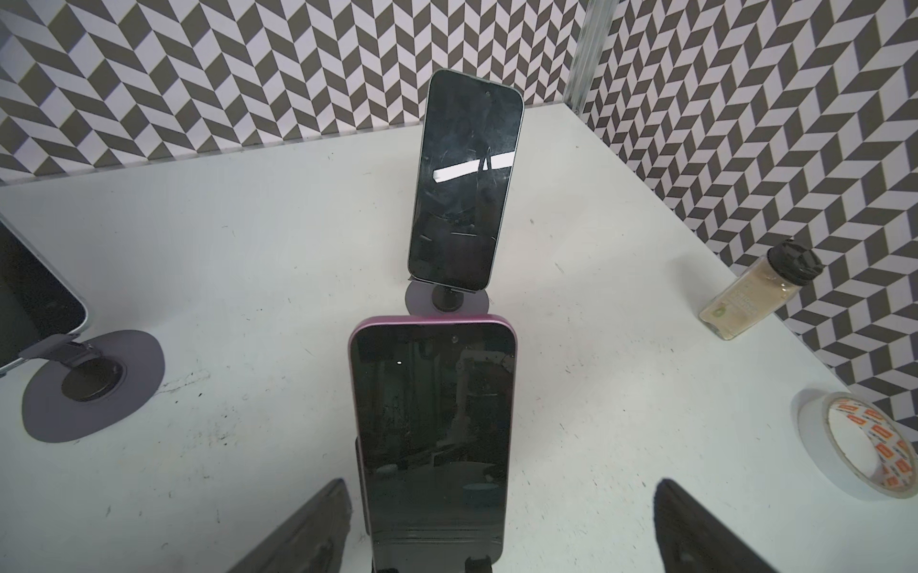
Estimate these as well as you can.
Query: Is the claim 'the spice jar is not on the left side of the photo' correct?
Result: yes
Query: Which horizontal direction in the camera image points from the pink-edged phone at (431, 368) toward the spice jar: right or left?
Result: right
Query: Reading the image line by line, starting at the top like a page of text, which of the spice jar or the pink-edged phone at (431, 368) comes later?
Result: the pink-edged phone
